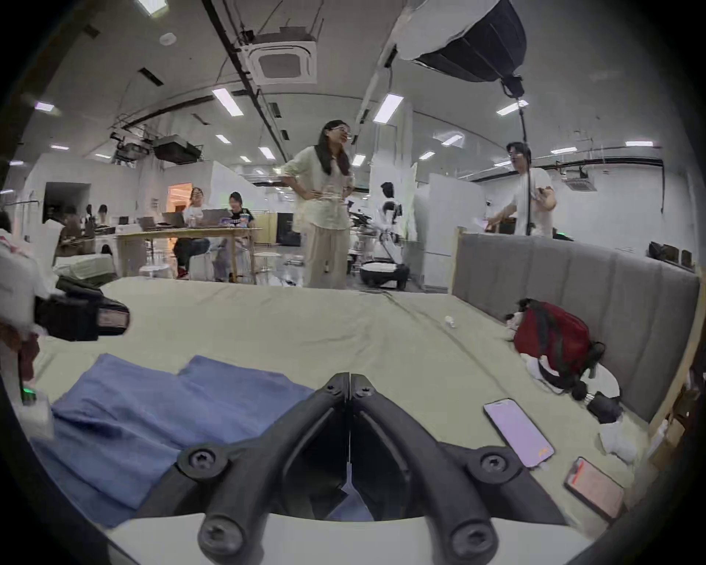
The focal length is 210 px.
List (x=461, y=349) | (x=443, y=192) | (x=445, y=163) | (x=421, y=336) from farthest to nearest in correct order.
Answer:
(x=445, y=163) > (x=443, y=192) > (x=421, y=336) > (x=461, y=349)

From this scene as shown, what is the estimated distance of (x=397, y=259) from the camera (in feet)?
9.85

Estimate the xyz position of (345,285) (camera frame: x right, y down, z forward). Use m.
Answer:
(-0.064, 0.020, 1.638)

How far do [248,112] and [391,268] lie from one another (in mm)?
6231

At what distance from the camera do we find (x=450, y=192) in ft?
8.81

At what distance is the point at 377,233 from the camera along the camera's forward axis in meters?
2.94

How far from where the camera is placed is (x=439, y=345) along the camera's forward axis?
0.52 m

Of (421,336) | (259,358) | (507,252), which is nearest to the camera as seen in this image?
(259,358)

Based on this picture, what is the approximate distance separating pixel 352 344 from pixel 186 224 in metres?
2.31

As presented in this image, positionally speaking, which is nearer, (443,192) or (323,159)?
(323,159)

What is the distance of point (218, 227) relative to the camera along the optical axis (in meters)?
1.70

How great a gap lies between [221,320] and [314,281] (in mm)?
996

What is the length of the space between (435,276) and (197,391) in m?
3.17

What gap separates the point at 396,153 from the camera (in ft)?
16.94

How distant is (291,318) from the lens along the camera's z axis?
62.7 cm

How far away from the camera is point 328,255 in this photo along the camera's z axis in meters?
1.51

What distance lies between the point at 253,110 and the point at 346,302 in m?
6.82

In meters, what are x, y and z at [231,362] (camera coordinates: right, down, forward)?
(-0.252, 0.166, 0.367)

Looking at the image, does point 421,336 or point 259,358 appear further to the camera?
point 421,336

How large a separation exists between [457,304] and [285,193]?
8.15 m

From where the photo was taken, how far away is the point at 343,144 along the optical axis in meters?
1.35

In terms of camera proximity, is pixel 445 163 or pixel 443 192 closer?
pixel 443 192

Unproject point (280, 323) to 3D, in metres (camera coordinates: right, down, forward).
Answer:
(-0.213, 0.119, 0.580)
